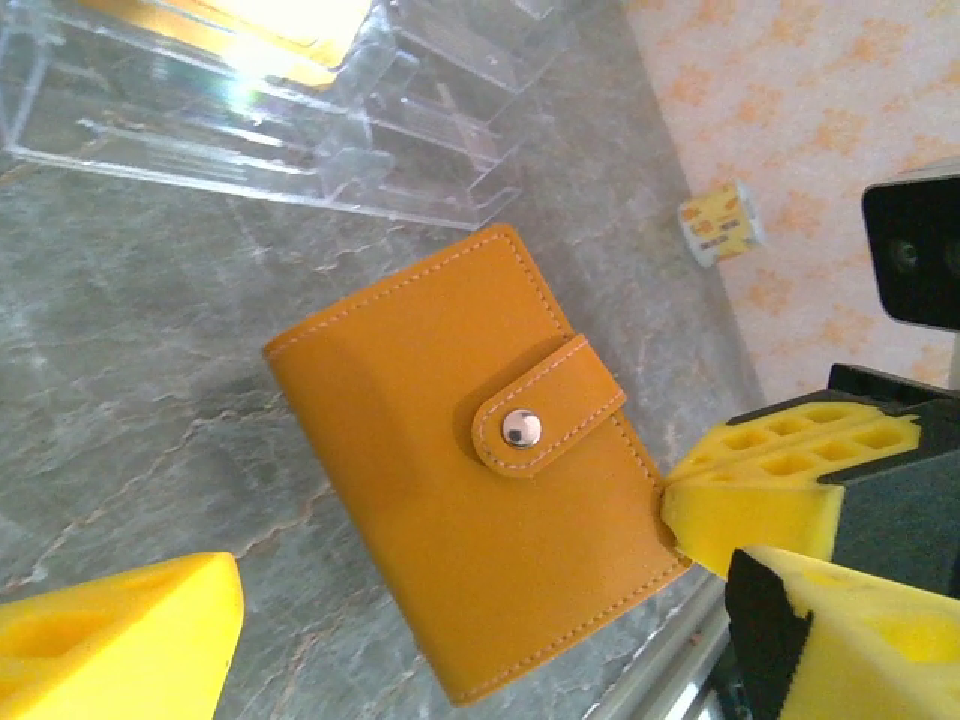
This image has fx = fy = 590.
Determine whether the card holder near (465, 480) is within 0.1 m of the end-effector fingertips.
Yep.
